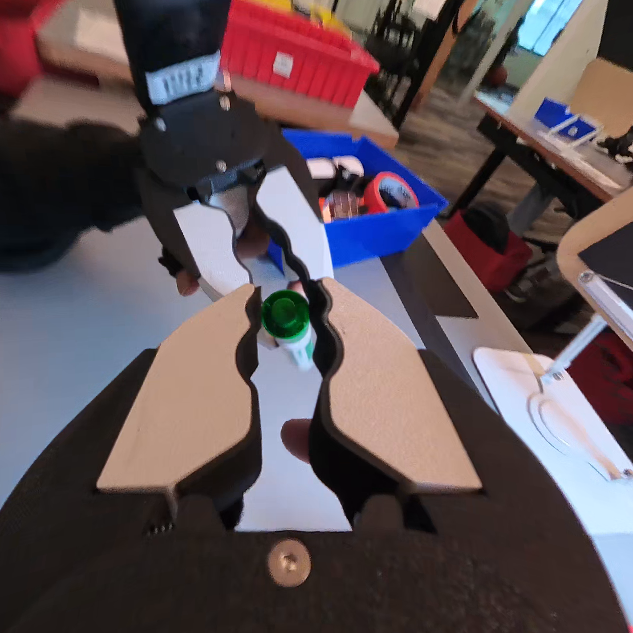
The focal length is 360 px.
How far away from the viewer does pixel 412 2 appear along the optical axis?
2386 millimetres

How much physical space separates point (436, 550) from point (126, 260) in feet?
1.42

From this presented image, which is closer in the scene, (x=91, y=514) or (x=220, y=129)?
(x=91, y=514)

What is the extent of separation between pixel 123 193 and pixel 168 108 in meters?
0.12

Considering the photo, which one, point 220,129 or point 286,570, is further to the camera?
point 220,129

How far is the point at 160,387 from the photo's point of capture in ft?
0.26

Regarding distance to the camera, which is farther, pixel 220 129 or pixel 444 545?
pixel 220 129

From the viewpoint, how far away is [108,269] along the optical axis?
383 mm

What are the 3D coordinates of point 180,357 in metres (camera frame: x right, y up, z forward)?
(-0.035, -0.010, 0.089)

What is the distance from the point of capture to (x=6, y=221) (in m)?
0.29

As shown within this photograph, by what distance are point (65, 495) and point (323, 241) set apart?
17.0 centimetres

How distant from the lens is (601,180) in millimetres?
1579

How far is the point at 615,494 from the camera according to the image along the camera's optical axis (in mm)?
431

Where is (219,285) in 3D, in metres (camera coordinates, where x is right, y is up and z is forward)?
(-0.053, 0.017, 0.187)

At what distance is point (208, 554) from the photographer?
0.05 m

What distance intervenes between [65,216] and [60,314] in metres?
0.10

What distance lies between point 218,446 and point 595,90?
2.35 metres

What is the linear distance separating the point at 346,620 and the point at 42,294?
1.323 feet

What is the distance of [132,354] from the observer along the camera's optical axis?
1.081 ft

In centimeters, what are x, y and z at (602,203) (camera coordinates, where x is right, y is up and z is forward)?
(115.7, 46.5, 155.9)

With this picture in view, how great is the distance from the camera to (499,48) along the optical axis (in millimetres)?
4876
